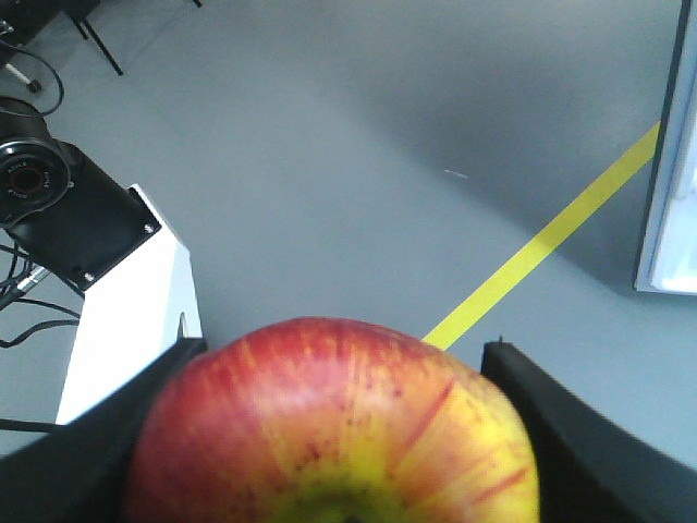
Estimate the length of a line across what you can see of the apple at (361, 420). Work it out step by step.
Actual size ≈ 6.3 cm
Edge pixels: (146, 420), (521, 420)
Apparent size = 521 - 146 = 375 px
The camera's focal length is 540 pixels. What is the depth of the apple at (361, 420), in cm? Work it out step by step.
Depth = focal length · actual size / apparent size = 540 · 6.3 / 375 = 9.1 cm
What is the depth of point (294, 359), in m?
0.091
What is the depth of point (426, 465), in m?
0.082
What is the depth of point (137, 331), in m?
0.485
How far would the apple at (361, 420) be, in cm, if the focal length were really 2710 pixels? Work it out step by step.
Depth = focal length · actual size / apparent size = 2710 · 6.3 / 375 = 45.5 cm
